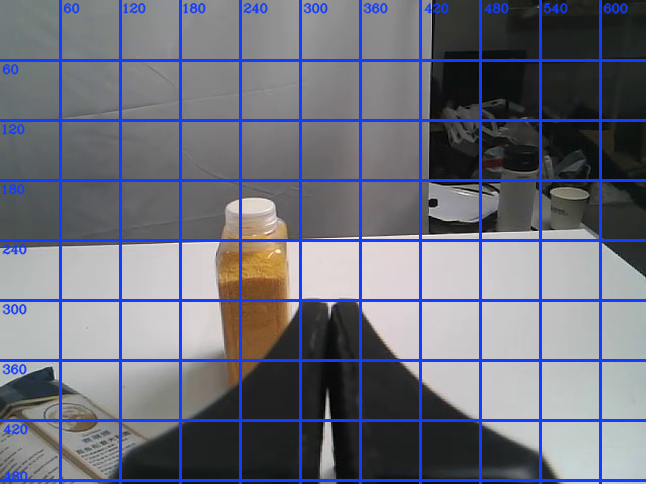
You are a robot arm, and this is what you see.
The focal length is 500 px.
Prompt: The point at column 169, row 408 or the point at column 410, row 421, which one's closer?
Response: the point at column 410, row 421

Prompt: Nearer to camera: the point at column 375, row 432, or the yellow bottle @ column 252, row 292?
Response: the point at column 375, row 432

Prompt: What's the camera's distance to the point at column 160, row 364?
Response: 46.6cm

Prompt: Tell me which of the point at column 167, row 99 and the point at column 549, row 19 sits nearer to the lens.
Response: the point at column 167, row 99

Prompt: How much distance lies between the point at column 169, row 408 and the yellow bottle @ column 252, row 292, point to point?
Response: 13.0cm

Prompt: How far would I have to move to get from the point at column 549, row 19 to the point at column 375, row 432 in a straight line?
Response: 294.7cm

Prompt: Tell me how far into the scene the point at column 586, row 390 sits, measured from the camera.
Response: 42.0cm

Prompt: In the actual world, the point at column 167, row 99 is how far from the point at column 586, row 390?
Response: 81.4cm

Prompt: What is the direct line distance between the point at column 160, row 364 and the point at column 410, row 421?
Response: 44.5cm

